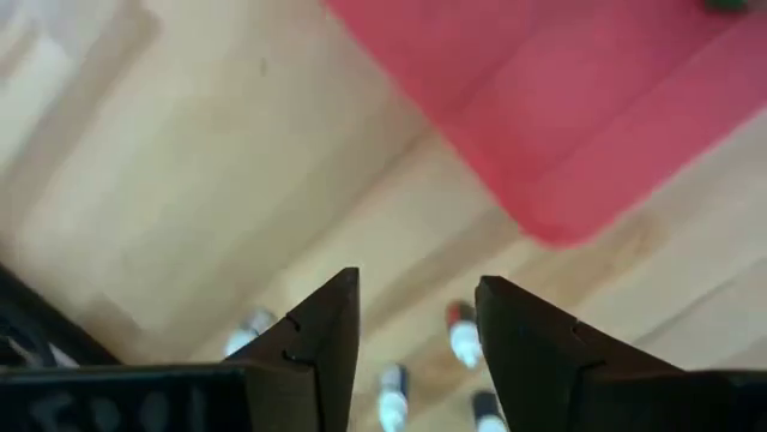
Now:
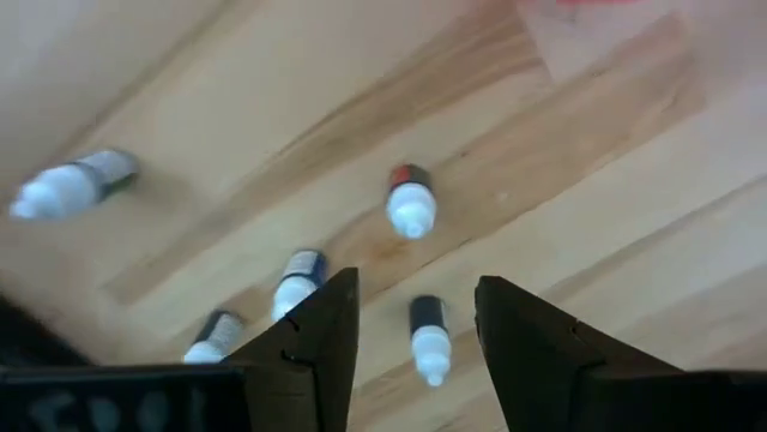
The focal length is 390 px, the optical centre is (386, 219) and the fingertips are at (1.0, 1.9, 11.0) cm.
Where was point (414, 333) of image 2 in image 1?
[477, 421]
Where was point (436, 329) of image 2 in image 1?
[494, 417]
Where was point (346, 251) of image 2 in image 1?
[422, 365]
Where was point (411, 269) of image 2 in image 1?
[470, 374]
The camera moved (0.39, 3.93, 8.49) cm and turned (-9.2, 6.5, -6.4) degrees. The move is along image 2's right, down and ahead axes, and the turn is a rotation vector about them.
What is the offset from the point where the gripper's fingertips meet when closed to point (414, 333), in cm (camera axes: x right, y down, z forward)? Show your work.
Match in image 1: (477, 421)
Lens distortion: small, but the parallax is too slight for a reliable depth
Depth ≈ 18.3 cm
Right of the camera = (x − centre x) × depth / focal length = (414 − 386) × 18.3 / 390 = 1.3 cm
Down from the camera = (y − centre y) × depth / focal length = (333 − 219) × 18.3 / 390 = 5.3 cm
Offset = (right, down, depth) − fingertips = (1.3, 5.3, 18.3) − (1.0, 1.9, 11.0) = (0.3, 3.4, 7.3) cm
Between the fingers? no
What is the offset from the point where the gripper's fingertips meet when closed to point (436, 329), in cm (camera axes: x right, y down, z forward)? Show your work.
Match in image 1: (494, 417)
Lens distortion: small, but the parallax is too slight for a reliable depth
Depth ≈ 17.9 cm
Right of the camera = (x − centre x) × depth / focal length = (436 − 386) × 17.9 / 390 = 2.3 cm
Down from the camera = (y − centre y) × depth / focal length = (329 − 219) × 17.9 / 390 = 5.0 cm
Offset = (right, down, depth) − fingertips = (2.3, 5.0, 17.9) − (1.0, 1.9, 11.0) = (1.3, 3.1, 6.9) cm
Between the fingers? no
